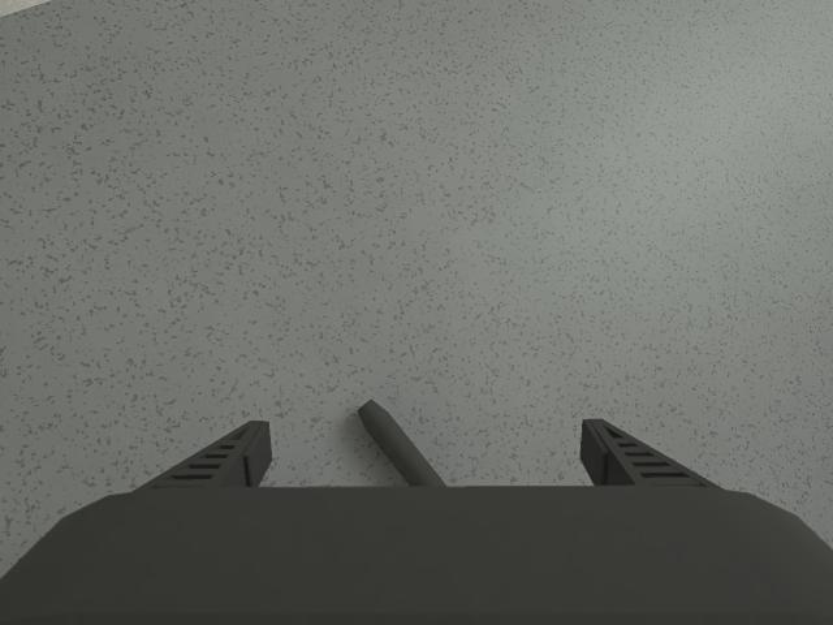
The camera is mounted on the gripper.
Question: The plug near column 397, row 445 — how much sideways and how much up or down to line up?
Answer: 0.9 cm to the left and 1.8 cm down

Question: Estimate the left/right move needed to align the gripper with the surface at column 283, row 190.
Answer: 5.1 cm to the left

Question: From what the wrist cam shows, up or down to be dead-on the surface at column 500, row 222?
Answer: up

Question: How far is the plug near column 397, row 445 beyond where the jaws currently end, along the gripper axis?
Answer: 2.8 cm

Question: how do i move the hand so it points straight at the surface at column 778, row 211, left/right and up/down
Answer: 17.4 cm to the right and 4.5 cm up

